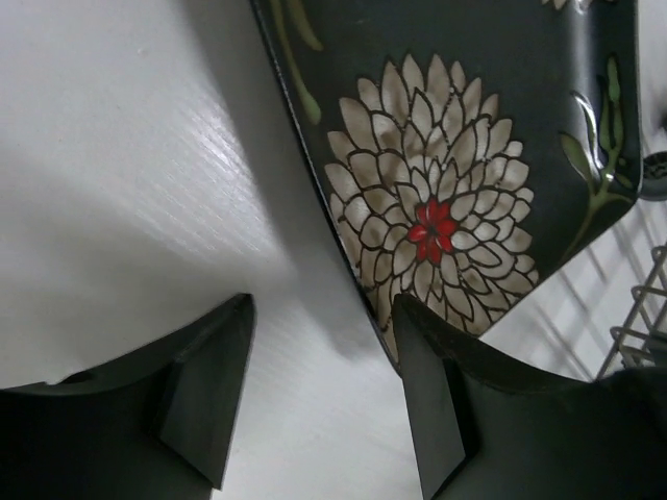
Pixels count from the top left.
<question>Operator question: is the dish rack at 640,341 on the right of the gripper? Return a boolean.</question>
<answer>true</answer>
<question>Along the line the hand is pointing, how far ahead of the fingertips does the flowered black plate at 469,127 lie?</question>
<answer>about 3 inches</answer>
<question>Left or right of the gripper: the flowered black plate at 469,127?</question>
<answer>right</answer>
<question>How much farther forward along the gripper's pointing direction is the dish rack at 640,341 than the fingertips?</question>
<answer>about 1 inch</answer>
